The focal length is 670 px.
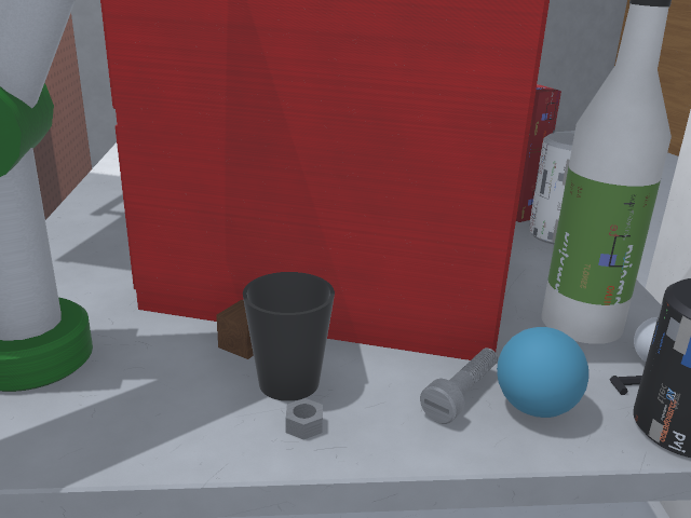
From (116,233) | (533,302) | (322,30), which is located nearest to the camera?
(322,30)

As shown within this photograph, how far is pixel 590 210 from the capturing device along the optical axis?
0.550 m

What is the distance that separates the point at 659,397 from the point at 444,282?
17.9 cm

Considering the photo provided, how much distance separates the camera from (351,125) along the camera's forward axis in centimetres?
50.5

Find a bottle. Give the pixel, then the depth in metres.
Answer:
[611, 188], 0.534 metres

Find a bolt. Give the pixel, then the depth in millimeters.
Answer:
(449, 393), 476 millimeters

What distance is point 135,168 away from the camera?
565 mm

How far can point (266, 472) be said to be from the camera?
0.442 meters

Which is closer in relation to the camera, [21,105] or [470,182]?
[21,105]

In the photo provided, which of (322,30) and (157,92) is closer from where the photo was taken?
(322,30)

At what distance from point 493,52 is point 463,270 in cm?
16.9

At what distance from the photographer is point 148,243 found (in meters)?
0.593

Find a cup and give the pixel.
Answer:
[288, 335]

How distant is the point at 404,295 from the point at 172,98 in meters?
0.241

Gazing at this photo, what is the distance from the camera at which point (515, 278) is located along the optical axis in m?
0.707

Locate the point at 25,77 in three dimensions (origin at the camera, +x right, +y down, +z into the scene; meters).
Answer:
(-0.204, -0.116, 0.441)

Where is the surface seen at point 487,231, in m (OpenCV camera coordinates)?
(0.110, -0.021, 0.514)

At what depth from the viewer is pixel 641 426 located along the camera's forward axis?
48.1 cm

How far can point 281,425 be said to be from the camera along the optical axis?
0.484 metres

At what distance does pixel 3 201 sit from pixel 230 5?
0.682ft

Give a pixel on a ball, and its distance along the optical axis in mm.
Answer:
(542, 371), 463 mm
